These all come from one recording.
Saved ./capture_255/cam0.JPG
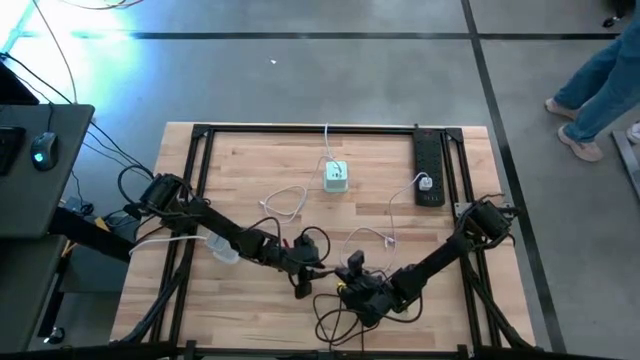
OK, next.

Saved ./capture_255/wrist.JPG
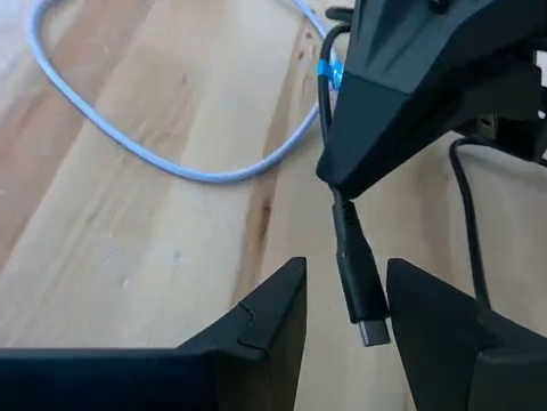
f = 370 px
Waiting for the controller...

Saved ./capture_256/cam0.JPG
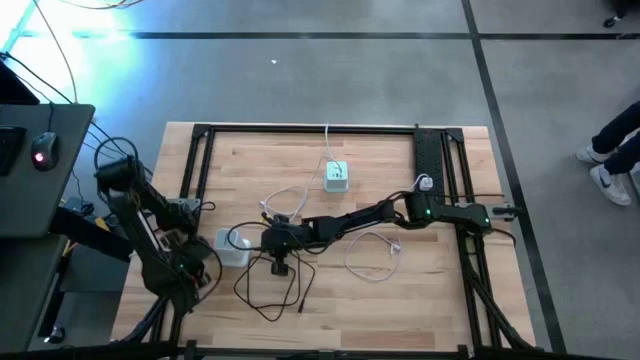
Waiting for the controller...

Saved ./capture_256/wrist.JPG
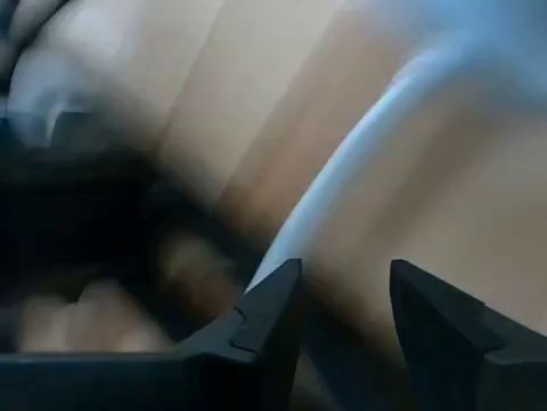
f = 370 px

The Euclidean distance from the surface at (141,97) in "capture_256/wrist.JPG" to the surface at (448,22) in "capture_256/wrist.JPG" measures 0.162 m.
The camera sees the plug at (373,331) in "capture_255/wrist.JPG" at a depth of 0.094 m.
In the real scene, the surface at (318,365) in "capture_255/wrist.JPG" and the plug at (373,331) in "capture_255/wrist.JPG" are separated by 0.057 m, point to point.
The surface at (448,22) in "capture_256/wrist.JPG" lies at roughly 0.130 m from the camera.
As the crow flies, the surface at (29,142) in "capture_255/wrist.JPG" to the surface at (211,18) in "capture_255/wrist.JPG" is 0.124 m.
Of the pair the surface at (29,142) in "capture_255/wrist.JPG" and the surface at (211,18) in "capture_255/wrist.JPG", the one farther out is the surface at (211,18) in "capture_255/wrist.JPG".
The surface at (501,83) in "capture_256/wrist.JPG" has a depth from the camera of 0.123 m.
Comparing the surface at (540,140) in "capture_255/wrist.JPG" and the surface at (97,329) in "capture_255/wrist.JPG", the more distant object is the surface at (540,140) in "capture_255/wrist.JPG".
